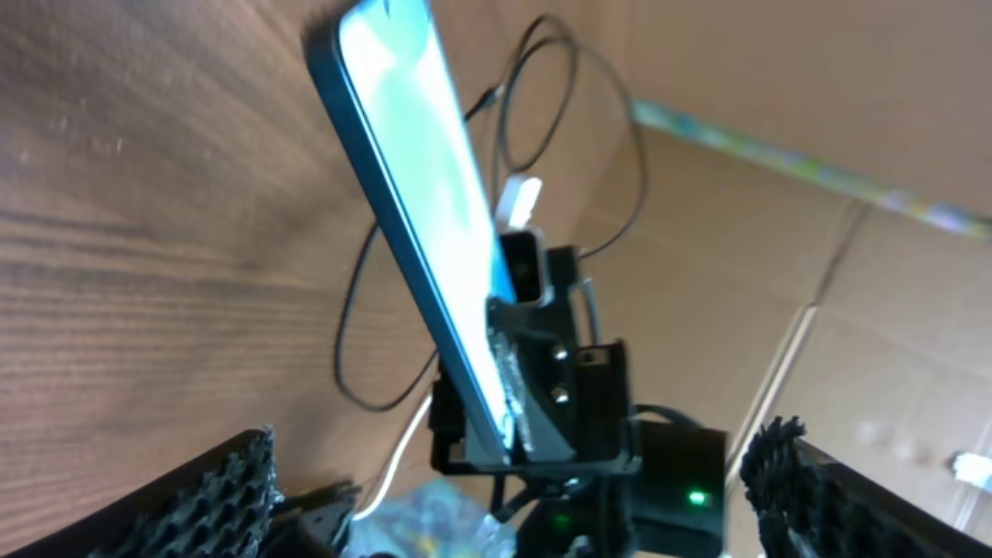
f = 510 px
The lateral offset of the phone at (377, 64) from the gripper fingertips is 1 in to the left.
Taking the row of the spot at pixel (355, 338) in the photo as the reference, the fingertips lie below it.
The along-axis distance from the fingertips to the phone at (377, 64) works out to 2 in.
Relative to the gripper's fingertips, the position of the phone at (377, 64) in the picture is higher.
